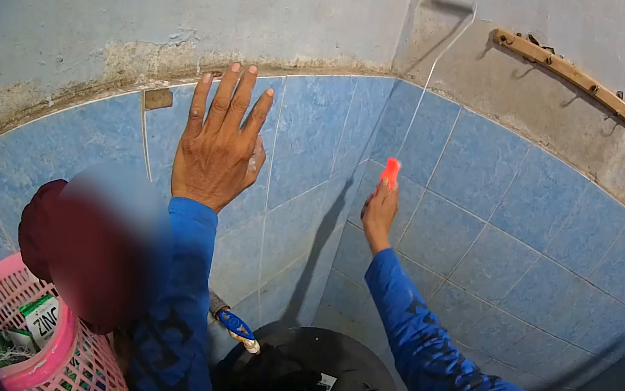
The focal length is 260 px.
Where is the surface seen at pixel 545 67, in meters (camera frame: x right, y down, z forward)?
(0.522, -0.286, 0.367)

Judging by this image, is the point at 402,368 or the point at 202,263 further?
the point at 402,368

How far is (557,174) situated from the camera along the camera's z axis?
0.430 meters

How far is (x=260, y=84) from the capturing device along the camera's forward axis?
31.5 centimetres

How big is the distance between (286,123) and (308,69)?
109mm

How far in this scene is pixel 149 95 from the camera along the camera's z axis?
20.5 centimetres

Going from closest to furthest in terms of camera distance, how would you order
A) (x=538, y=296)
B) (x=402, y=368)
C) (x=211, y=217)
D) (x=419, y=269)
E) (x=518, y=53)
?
(x=211, y=217) → (x=402, y=368) → (x=518, y=53) → (x=538, y=296) → (x=419, y=269)

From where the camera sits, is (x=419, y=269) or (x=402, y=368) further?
(x=419, y=269)

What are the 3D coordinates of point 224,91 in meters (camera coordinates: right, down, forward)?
(-0.098, -0.110, 0.259)

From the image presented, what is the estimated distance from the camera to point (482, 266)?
636mm

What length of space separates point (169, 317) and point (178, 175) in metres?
0.151

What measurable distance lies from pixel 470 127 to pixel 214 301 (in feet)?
2.145

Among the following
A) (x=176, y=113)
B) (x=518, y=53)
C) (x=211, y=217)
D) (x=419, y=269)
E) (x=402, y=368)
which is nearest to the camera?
(x=176, y=113)

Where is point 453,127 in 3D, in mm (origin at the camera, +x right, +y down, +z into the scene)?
(346, -165, 568)

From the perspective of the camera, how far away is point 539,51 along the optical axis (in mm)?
359

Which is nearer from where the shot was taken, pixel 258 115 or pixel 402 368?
pixel 258 115

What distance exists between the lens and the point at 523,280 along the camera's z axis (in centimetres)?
56.0

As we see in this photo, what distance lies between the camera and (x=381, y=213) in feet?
1.694

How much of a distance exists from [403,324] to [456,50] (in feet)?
1.986

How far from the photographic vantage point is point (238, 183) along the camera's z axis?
1.003 feet

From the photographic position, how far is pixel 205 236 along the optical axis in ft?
0.896

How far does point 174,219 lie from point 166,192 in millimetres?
58

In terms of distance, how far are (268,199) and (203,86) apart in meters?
0.259
